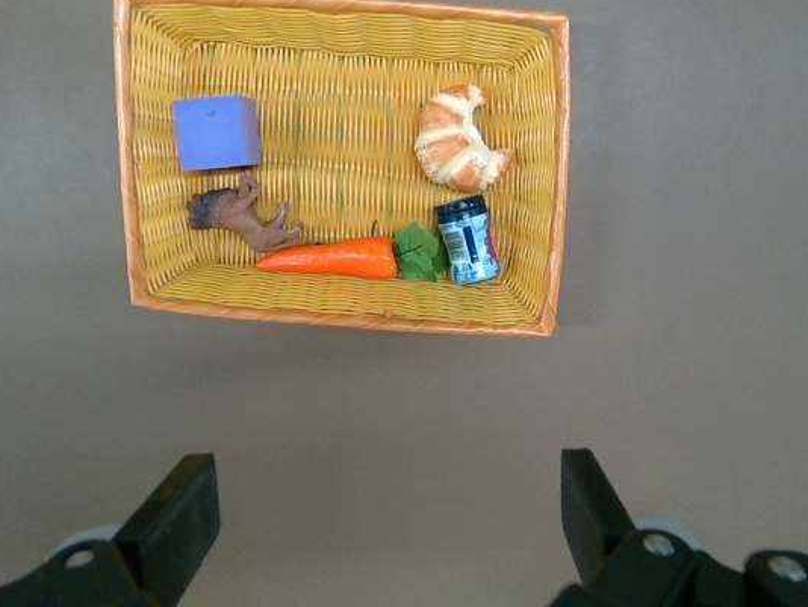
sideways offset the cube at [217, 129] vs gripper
Left: 6.9 inches

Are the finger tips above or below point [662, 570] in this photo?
Above

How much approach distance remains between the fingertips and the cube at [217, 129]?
Approx. 14.7 inches

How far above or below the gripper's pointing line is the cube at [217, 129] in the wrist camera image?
Up: 4.8 inches

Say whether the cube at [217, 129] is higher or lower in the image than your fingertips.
Higher

